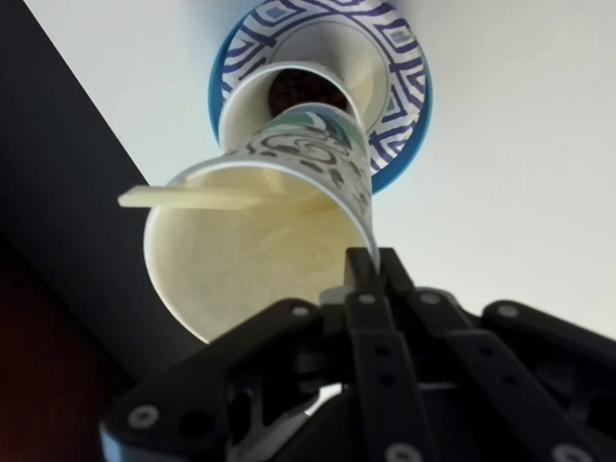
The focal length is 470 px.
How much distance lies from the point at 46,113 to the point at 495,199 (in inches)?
25.23

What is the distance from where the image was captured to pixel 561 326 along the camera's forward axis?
11.7 centimetres

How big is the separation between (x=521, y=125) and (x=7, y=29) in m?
0.67

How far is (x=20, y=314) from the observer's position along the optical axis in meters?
0.85

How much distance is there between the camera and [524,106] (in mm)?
416

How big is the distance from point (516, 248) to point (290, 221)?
343 millimetres

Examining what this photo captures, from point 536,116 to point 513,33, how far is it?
0.07 metres

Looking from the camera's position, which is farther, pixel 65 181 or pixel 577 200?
pixel 65 181

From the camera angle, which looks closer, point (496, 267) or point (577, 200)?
point (577, 200)

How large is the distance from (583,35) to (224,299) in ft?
1.18

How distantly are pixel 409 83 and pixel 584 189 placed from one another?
0.23m

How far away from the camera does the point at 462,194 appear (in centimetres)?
46.4

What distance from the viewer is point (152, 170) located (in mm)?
481

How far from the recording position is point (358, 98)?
38.3cm

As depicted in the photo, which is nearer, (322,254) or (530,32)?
(322,254)

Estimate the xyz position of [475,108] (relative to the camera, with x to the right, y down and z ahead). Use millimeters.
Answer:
(145, -106, 419)

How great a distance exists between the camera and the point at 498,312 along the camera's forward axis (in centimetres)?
12.3

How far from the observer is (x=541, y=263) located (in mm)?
499

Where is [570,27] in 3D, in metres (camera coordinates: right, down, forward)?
(0.203, -0.158, 0.380)

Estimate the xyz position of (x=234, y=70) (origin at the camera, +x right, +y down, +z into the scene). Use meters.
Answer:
(-0.058, -0.126, 0.366)

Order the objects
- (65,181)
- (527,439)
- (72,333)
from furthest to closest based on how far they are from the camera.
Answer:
(72,333), (65,181), (527,439)

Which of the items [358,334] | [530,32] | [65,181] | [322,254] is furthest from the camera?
[65,181]

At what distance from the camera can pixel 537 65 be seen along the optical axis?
39.7 centimetres
